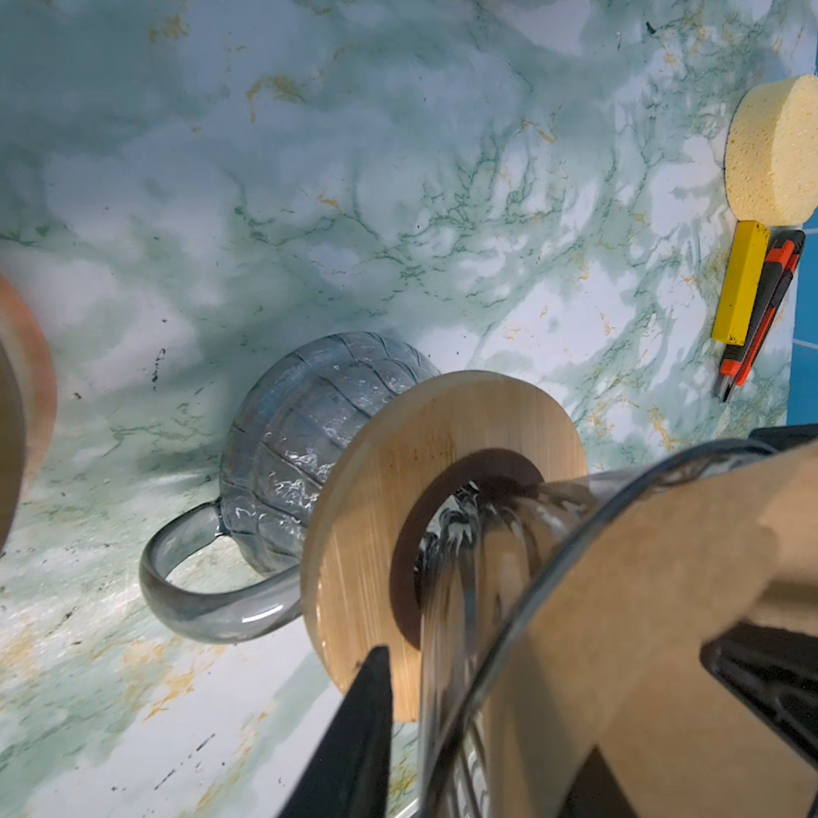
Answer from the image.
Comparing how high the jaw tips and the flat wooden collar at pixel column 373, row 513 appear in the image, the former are lower.
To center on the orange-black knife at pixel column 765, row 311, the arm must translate right.
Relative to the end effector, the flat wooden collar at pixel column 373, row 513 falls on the left.
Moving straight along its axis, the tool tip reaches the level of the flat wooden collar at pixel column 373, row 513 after 0.04 m.
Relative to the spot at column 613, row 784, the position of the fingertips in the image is higher.
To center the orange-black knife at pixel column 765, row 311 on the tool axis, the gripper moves 0.27 m to the right and 0.05 m down.
